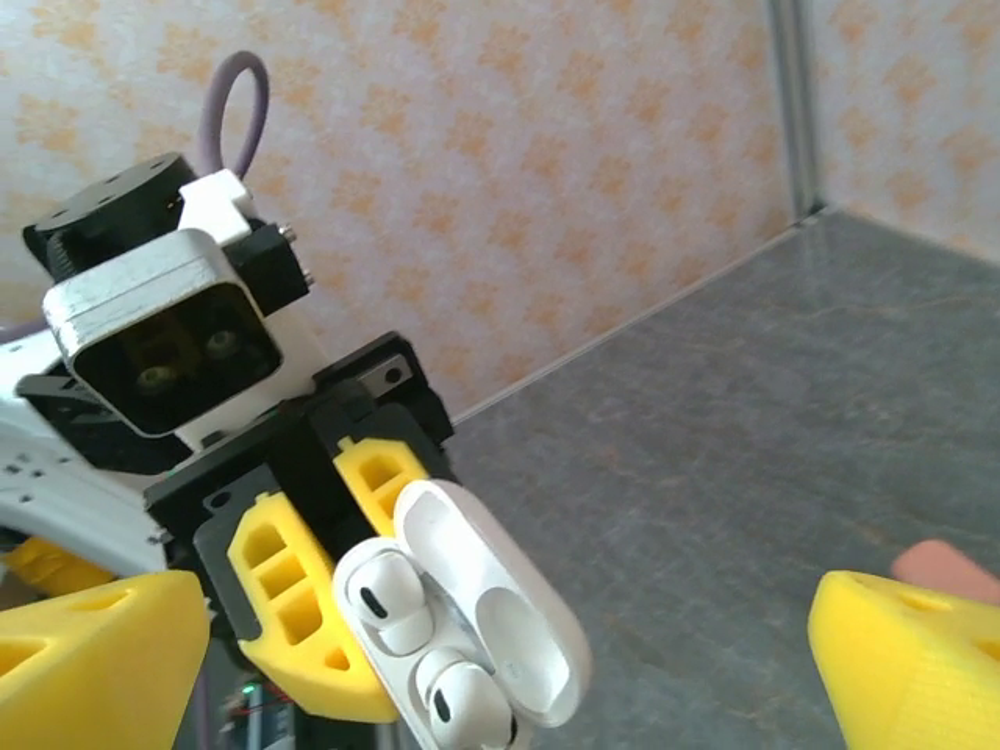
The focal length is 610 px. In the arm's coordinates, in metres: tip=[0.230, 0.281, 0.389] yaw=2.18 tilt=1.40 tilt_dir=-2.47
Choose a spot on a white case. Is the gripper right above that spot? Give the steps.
White case: at (533, 647)
Going straight down, the gripper lands at: (586, 712)
Gap right in the image ≈ -0.009 m
Gap up in the image ≈ 0.014 m
Image right, in the arm's axes = (cos(yaw), sin(yaw)) = (cos(2.18), sin(2.18)) = (-0.572, 0.820)
Image up, in the arm's axes = (-sin(yaw), cos(yaw)) = (-0.820, -0.572)
Move = gap right × image right + gap up × image up = -0.009 × (-0.572, 0.820) + 0.014 × (-0.820, -0.572) = (-0.006, -0.015) m
New position = tip + move = (0.230, 0.281) + (-0.006, -0.015) = (0.224, 0.266) m
Distance to move = √((-0.006)² + (-0.015)²) = 0.016 m
Lined up (within 0.02 m)? 0.016 < 0.02, so yes
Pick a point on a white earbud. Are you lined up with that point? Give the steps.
White earbud: at (386, 597)
Going straight down, the gripper lands at: (586, 712)
Gap right in the image ≈ -0.037 m
Gap up in the image ≈ 0.024 m
Image right, in the arm's axes = (cos(yaw), sin(yaw)) = (cos(2.18), sin(2.18)) = (-0.572, 0.820)
Image up, in the arm's axes = (-sin(yaw), cos(yaw)) = (-0.820, -0.572)
Move = gap right × image right + gap up × image up = -0.037 × (-0.572, 0.820) + 0.024 × (-0.820, -0.572) = (0.001, -0.044) m
New position = tip + move = (0.230, 0.281) + (0.001, -0.044) = (0.231, 0.237) m
Distance to move = √(0.001² + (-0.044)²) = 0.044 m
Lined up (within 0.02 m)? 0.044 ≥ 0.02, so no
